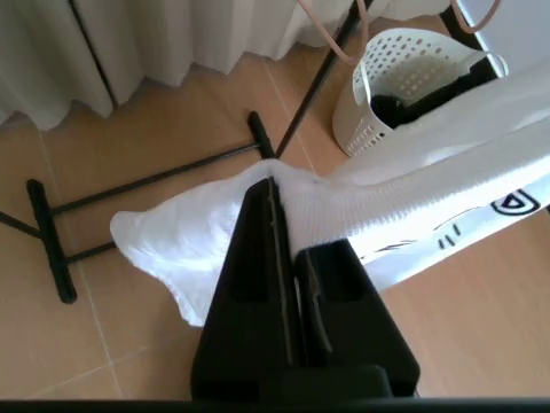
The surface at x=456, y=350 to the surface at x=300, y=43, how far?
122.8 centimetres

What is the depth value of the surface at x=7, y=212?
109.5 centimetres

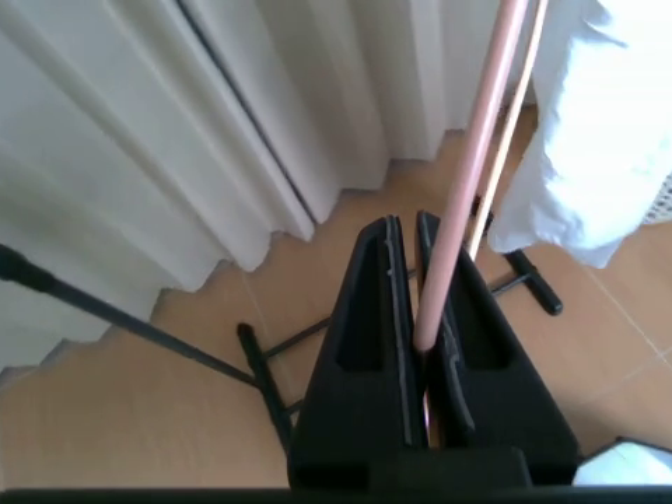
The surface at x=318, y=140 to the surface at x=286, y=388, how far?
64.4 centimetres

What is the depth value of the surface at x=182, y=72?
82.9 centimetres

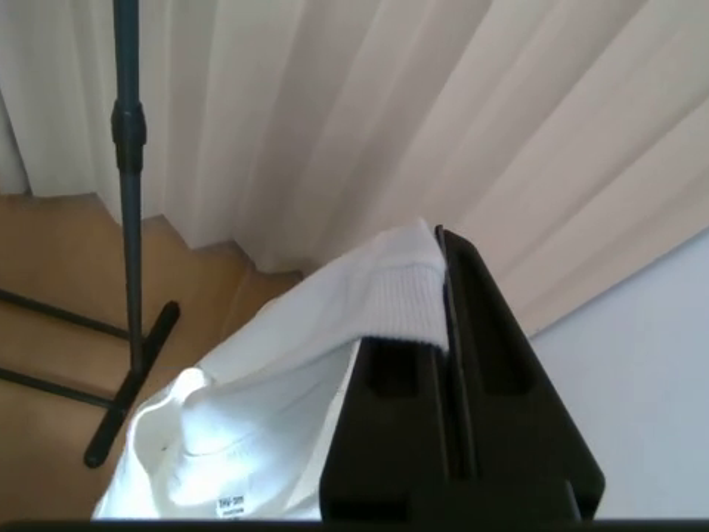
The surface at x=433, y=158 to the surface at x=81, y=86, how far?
76.1 centimetres

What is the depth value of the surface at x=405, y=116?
89.5 centimetres

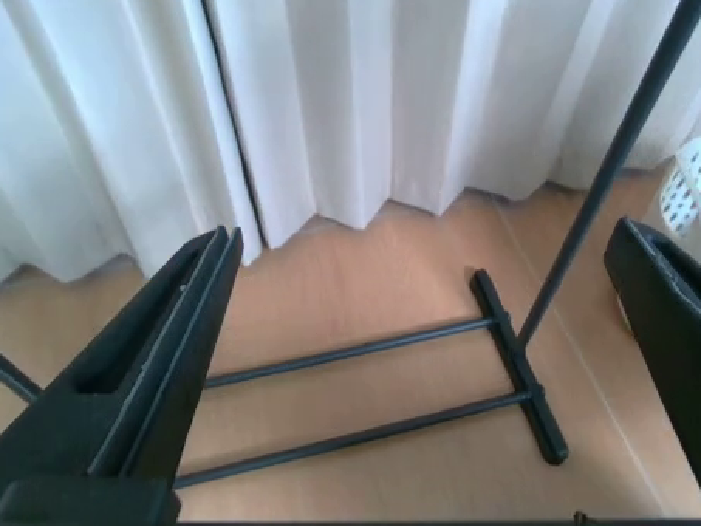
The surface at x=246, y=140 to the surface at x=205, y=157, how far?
8.4 centimetres

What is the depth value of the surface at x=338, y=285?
108.1 centimetres

